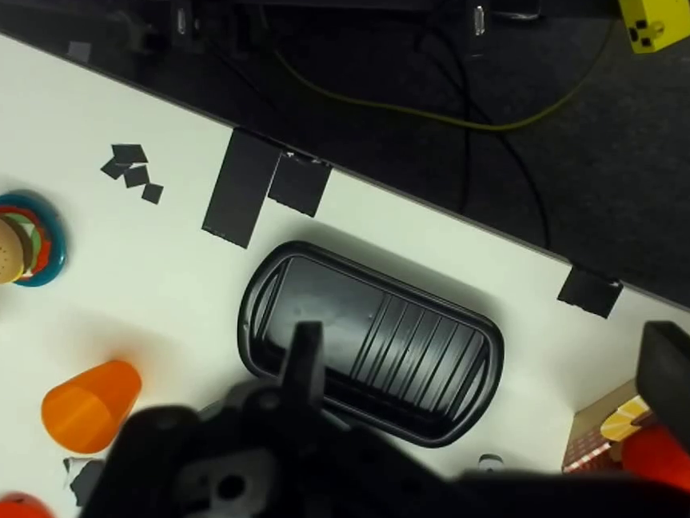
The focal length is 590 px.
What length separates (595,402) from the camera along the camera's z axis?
566 mm

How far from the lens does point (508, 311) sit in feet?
1.825

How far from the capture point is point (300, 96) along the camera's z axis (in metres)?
1.322

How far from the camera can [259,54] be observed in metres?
1.313

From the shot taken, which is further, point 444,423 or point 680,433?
point 444,423

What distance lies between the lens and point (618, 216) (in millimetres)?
1260

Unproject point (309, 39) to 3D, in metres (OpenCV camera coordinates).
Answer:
(-0.077, -0.475, 1.283)

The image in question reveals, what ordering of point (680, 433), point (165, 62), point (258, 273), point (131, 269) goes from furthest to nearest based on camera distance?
point (165, 62) > point (131, 269) > point (258, 273) > point (680, 433)

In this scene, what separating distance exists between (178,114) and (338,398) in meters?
0.316

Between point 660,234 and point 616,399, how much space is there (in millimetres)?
853

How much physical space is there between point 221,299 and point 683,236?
1074mm

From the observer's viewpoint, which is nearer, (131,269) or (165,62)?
(131,269)

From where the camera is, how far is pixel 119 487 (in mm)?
92

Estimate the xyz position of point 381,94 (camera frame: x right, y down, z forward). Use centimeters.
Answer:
(8.1, -35.8, 128.3)

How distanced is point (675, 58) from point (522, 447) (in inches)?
37.23

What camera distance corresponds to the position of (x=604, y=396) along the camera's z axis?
0.563 metres

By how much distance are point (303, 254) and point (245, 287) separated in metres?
0.088

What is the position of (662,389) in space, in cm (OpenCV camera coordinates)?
(7.9, 3.3, 14.4)

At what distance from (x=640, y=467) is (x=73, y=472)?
2.045 feet

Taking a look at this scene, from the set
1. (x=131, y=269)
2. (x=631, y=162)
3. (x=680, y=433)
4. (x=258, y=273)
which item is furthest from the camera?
(x=631, y=162)

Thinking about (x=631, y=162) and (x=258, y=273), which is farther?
(x=631, y=162)

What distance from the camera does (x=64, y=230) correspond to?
24.33 inches

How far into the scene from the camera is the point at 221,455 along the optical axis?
0.112 m
